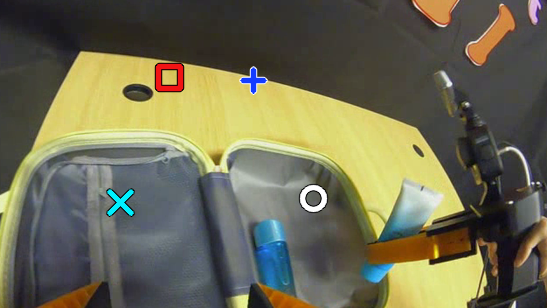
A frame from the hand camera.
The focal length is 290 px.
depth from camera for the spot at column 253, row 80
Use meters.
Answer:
0.644
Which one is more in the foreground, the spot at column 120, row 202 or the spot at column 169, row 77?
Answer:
spot at column 120, row 202
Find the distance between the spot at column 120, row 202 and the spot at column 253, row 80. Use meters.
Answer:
0.480
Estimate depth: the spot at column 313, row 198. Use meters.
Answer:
0.435
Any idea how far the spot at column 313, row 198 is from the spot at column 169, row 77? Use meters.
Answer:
0.378
